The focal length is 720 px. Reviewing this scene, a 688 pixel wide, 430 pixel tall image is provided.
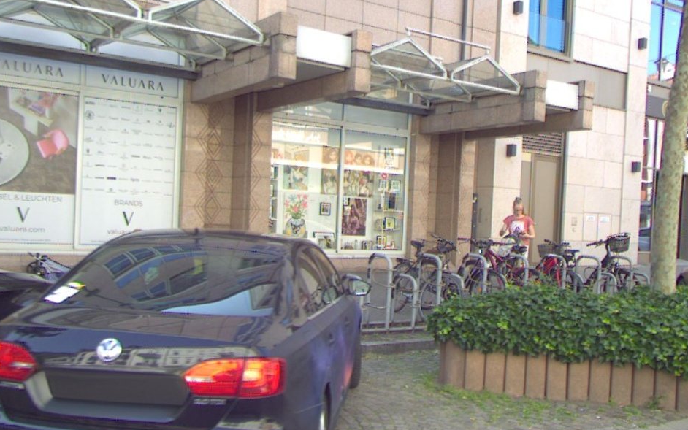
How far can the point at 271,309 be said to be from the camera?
12.2 ft

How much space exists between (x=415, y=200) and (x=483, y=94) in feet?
9.50

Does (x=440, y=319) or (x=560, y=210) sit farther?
(x=560, y=210)

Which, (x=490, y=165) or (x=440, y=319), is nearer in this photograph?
(x=440, y=319)

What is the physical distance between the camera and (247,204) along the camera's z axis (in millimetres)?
13747

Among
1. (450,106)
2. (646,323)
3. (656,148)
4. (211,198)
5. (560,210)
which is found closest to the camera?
(646,323)

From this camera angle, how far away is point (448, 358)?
6754mm

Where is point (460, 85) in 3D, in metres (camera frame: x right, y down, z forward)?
(2.31, -2.48, 14.53)

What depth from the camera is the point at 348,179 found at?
629 inches

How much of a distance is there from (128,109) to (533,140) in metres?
10.5

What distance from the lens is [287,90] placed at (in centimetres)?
1259

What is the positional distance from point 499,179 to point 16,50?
11010mm

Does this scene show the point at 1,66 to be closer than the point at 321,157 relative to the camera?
Yes

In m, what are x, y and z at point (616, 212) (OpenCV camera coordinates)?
(7.56, -0.05, 20.26)

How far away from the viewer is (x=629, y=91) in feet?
67.0

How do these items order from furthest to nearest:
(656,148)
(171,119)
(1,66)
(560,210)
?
(560,210)
(171,119)
(1,66)
(656,148)

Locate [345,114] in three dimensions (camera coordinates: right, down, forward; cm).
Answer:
(3, -212, 1594)

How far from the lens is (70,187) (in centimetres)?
1203

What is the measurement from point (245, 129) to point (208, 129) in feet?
2.60

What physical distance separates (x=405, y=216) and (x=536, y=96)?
13.1 feet

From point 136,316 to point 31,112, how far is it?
31.3ft

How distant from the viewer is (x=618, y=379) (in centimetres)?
647

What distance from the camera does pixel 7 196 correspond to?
11.6 m
